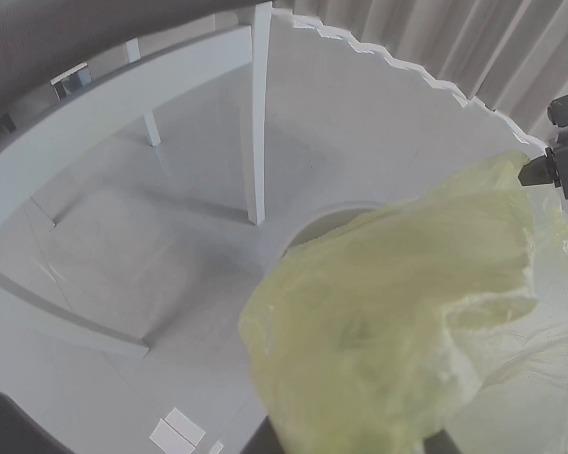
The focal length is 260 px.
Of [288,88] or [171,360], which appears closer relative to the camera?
[171,360]

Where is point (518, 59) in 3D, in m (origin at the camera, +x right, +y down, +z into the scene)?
(0.988, -0.721, 0.655)

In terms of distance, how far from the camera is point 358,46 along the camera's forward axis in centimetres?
110.3

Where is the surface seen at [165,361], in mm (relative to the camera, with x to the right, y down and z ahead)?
(-211, 233, 416)

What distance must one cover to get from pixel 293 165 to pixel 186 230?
302 millimetres

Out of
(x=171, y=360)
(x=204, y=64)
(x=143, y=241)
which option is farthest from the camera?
(x=143, y=241)

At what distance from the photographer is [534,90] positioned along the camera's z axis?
70.5cm

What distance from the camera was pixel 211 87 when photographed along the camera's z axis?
2.661 ft

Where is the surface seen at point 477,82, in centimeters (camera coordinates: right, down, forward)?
(86.8, -65.9, 83.7)

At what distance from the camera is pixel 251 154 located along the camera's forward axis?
1.241 ft

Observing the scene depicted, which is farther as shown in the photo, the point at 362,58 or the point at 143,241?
the point at 362,58

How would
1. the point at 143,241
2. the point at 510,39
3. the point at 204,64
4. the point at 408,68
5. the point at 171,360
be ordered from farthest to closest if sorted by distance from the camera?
the point at 408,68 → the point at 510,39 → the point at 143,241 → the point at 171,360 → the point at 204,64

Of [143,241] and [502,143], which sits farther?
[502,143]

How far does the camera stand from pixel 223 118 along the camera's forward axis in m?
0.724

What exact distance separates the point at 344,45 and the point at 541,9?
96.4 cm

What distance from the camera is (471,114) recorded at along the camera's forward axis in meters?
0.883

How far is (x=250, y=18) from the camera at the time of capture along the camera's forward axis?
211mm

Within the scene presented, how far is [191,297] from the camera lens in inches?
18.74

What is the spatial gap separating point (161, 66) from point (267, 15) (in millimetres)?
125

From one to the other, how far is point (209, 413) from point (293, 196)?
1.520 feet

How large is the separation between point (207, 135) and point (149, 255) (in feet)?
1.172

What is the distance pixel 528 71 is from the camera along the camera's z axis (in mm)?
670

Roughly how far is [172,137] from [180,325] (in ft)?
1.598
